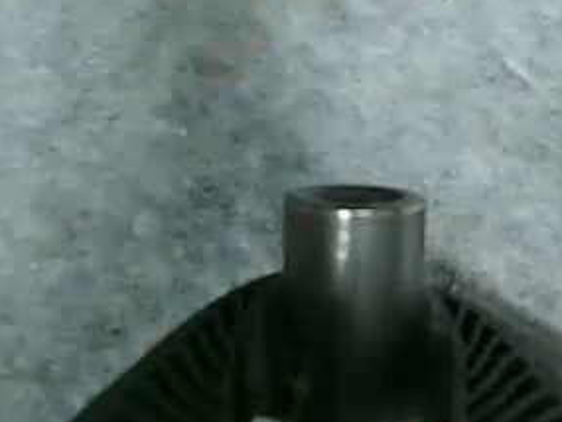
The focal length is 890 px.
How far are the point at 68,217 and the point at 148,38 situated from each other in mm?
44

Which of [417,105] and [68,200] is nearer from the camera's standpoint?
[68,200]

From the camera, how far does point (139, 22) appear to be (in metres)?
0.196

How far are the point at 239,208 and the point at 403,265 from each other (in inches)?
2.80

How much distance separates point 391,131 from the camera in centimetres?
19.6

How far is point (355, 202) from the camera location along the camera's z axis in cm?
11.8

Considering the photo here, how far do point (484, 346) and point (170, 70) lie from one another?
10.4cm

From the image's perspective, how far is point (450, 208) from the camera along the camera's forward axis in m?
0.191

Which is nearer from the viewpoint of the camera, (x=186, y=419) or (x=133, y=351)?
(x=186, y=419)

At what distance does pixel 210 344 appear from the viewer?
114 mm

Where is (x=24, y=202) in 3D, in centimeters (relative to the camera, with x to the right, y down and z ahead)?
(-4.7, -0.2, 17.5)

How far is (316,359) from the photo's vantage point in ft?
0.384

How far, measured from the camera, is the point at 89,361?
16.5 cm

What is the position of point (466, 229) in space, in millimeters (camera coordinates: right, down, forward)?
(40, 4, 189)

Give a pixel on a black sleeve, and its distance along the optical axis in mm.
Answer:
[353,239], 113 mm

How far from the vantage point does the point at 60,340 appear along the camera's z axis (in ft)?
0.543

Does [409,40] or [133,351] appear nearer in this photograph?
[133,351]
